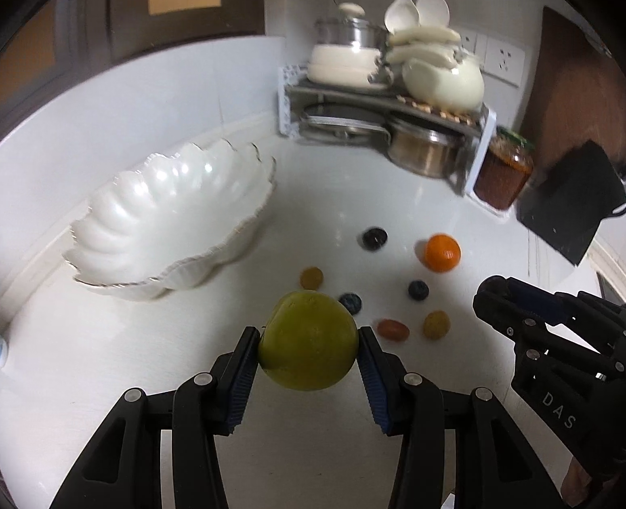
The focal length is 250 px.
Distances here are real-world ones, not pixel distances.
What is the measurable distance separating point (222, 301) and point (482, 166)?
18.18 inches

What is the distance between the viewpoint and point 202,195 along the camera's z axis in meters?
0.34

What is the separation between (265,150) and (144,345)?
41.8 cm

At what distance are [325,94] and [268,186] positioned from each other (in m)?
0.26

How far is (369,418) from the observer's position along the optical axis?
0.523ft

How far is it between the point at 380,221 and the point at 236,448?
30.2 centimetres

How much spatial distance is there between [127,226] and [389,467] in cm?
41.9

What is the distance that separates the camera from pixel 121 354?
0.587 ft

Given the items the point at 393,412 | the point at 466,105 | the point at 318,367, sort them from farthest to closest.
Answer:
the point at 466,105, the point at 318,367, the point at 393,412

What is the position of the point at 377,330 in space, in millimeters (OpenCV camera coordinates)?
(57, 67, 209)

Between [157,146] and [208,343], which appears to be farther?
[157,146]

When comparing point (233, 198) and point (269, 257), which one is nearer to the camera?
point (269, 257)

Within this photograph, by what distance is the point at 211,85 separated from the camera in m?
0.36

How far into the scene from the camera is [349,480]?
12.4 cm

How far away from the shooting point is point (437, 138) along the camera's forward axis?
1.144ft

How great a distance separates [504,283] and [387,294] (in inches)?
4.97

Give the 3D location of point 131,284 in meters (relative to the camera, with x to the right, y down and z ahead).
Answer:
(-0.145, 0.022, 0.159)

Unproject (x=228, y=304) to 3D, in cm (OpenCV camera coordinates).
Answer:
(-8.2, 4.8, 22.9)

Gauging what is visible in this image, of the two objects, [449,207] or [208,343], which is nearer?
[208,343]

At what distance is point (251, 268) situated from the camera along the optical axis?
0.856 ft

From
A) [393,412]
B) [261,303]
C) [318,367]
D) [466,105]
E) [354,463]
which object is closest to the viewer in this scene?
[393,412]

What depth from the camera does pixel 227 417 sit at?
58 mm

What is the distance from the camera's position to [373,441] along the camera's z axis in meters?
0.15
